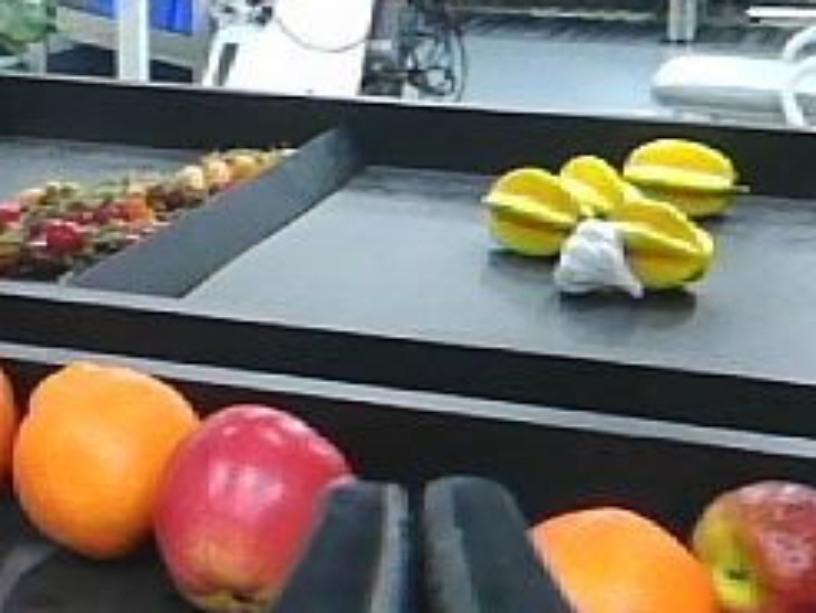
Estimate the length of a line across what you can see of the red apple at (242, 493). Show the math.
Real size ≈ 9.3 cm
Endpoints: (180, 589), (294, 415)
Size in pixels = sqrt((294 - 180)^2 + (589 - 415)^2) = 208 px
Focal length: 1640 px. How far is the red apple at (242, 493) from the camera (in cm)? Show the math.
Distance = focal length * real size / size in pixels = 1640 * 9.3 / 208 = 73.3 cm
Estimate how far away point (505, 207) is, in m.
1.364
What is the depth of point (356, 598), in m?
0.097
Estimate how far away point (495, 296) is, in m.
1.255
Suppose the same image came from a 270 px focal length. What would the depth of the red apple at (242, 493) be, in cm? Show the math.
Distance = focal length * real size / size in pixels = 270 * 9.3 / 208 = 12.1 cm
